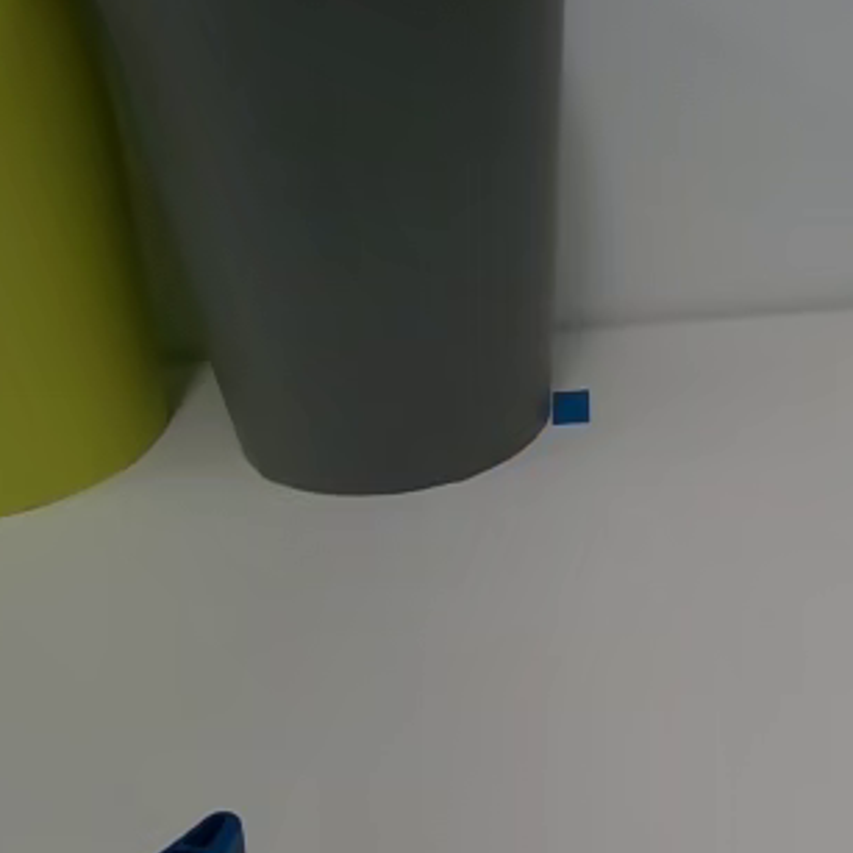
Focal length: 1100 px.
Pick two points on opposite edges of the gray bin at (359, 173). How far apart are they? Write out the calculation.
Physical span ~ 17.1 cm
Opposite edges: (164, 213), (555, 190)
Apparent span = sqrt((555 - 164)**2 + (213 - 190)**2) = 392 px
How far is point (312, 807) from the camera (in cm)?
34.9
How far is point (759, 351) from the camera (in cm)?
61.4
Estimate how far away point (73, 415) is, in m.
0.531
